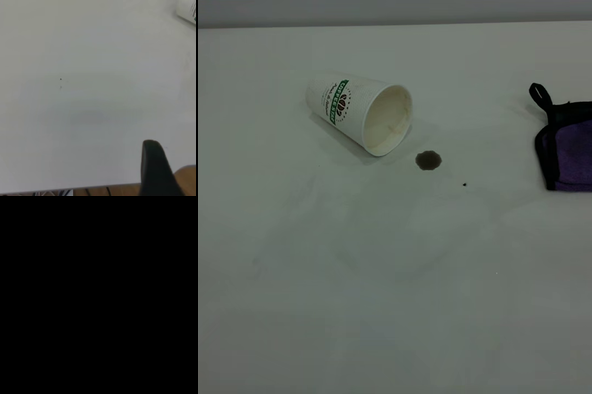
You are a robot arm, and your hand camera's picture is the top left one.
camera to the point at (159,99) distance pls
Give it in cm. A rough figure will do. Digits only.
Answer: 52
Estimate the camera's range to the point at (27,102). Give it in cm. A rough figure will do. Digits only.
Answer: 53
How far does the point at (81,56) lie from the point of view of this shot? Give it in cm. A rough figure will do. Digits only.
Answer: 58
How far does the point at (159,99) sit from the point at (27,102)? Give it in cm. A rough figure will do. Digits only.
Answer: 28
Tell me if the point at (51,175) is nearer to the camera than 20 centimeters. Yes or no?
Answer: No.
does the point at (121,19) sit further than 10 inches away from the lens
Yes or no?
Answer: Yes.
